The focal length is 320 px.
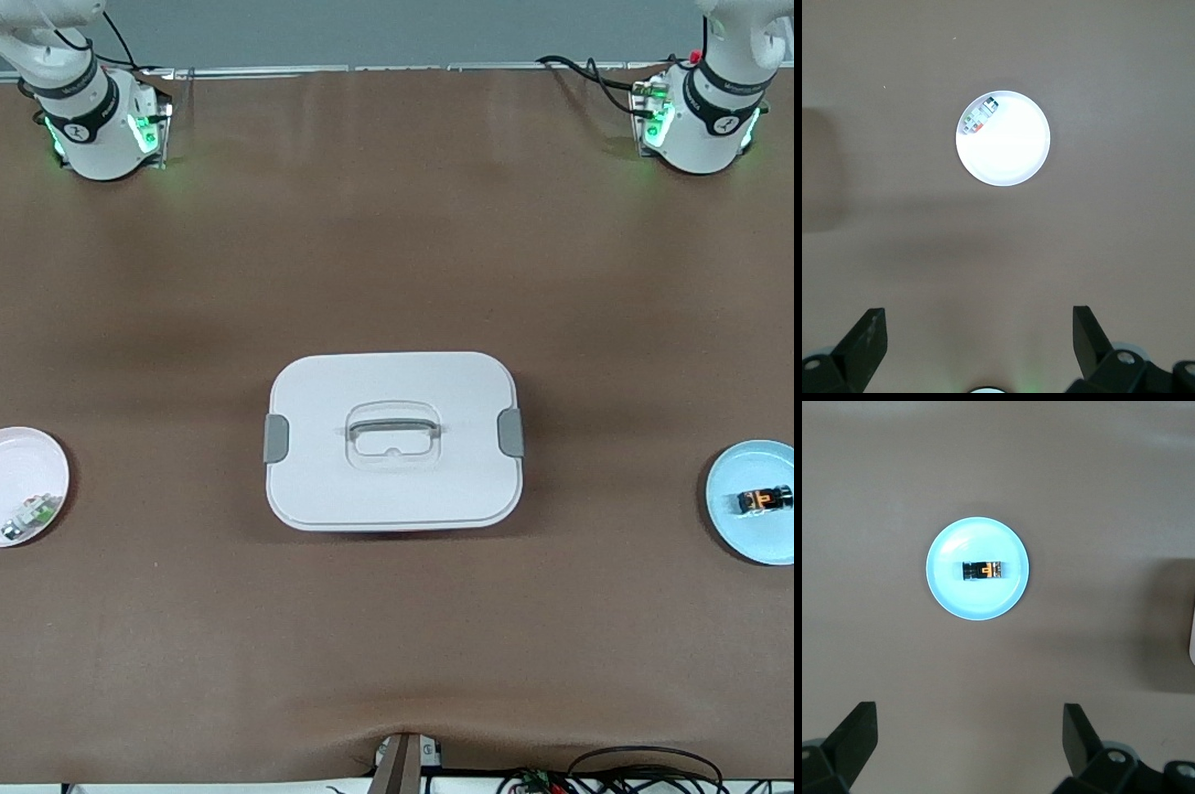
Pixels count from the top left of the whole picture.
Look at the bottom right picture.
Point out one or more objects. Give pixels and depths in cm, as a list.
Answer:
- blue plate (1011,594): 59.2 cm

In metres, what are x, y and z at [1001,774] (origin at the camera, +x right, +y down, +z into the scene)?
(0.007, 0.362, 0.643)

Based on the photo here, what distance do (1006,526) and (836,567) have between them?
333 millimetres

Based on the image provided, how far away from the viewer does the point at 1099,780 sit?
0.091 meters

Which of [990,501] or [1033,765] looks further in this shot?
[1033,765]

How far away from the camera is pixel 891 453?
57.3cm

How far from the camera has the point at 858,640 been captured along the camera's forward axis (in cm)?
61.2

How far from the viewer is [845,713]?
24.75 inches

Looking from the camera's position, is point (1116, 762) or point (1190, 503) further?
point (1190, 503)

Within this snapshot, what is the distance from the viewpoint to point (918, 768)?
642mm

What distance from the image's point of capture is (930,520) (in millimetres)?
587

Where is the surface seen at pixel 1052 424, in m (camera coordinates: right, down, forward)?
(0.096, -0.308, 0.567)

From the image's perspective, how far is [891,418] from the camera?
0.566 m

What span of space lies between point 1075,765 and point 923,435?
23.36 inches

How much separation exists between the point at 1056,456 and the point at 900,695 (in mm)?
542

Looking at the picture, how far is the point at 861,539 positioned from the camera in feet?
1.938

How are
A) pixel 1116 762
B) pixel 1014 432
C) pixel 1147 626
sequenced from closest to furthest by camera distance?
pixel 1116 762, pixel 1014 432, pixel 1147 626

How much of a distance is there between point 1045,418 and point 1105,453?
0.126 metres
